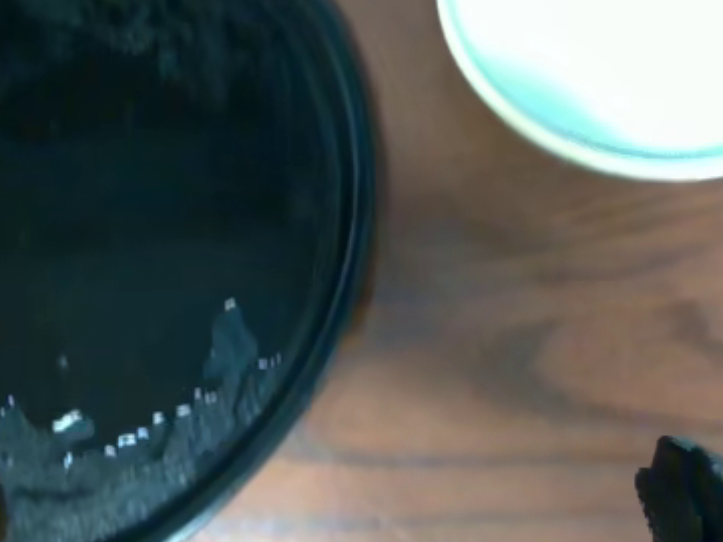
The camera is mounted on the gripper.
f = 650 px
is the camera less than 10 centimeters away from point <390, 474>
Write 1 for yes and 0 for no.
0
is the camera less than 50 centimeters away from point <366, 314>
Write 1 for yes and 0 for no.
1
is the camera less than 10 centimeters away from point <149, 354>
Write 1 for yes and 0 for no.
0
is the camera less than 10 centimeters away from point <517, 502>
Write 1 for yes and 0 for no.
0
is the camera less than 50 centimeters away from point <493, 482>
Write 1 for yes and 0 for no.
1
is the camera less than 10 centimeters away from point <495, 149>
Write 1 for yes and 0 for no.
0
